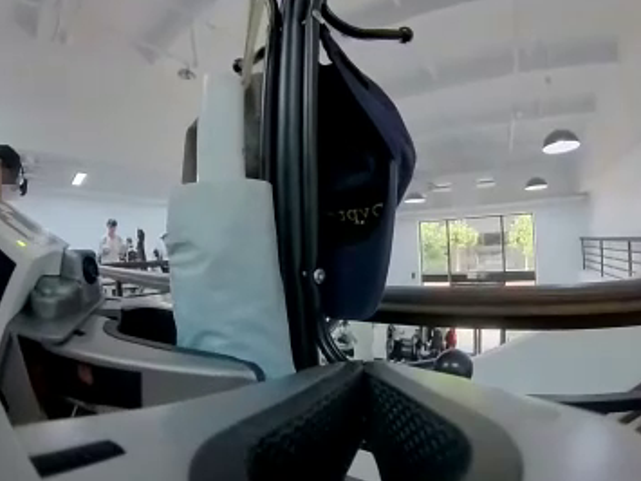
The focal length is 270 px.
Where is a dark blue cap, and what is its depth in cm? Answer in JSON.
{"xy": [363, 169], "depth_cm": 24.9}
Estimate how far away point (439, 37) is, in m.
2.962
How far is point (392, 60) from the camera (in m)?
3.457
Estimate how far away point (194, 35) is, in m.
2.461
